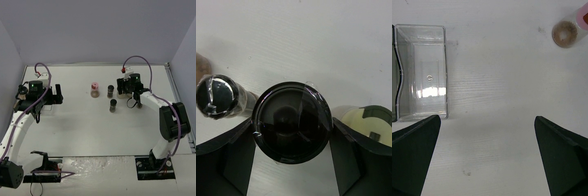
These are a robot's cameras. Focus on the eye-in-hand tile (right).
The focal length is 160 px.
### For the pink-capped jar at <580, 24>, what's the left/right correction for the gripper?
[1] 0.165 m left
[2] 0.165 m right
2

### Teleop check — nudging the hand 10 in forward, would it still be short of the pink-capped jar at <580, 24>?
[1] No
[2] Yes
1

